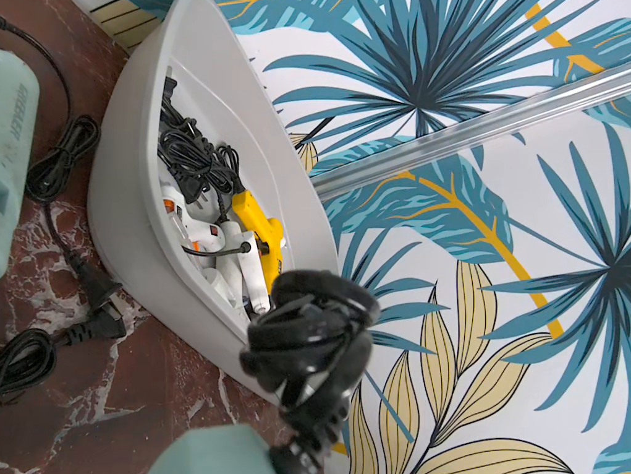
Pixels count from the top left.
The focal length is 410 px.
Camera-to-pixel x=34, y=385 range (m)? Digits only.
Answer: 0.215
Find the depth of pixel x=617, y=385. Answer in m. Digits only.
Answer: 0.650
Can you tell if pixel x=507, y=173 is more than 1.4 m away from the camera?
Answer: no
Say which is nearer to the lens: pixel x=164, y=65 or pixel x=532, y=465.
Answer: pixel x=164, y=65
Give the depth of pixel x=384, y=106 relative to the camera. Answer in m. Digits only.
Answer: 0.697
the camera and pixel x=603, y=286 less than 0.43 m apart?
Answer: no
